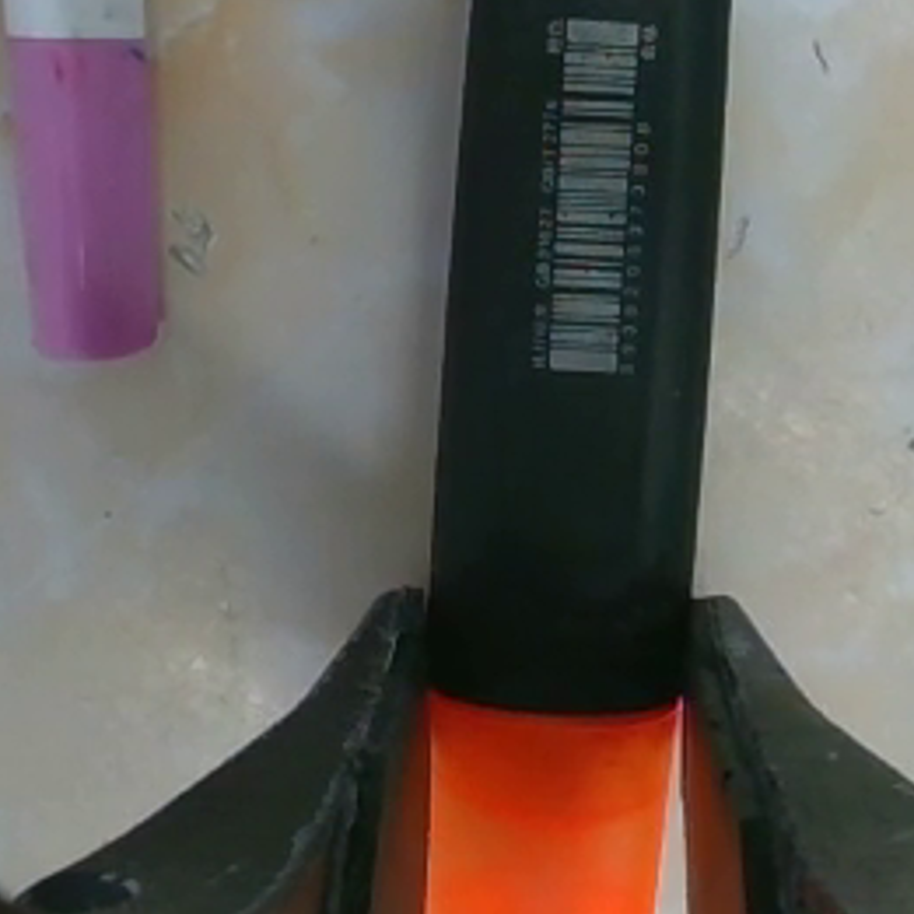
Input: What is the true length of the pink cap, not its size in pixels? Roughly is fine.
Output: 3 cm end to end.
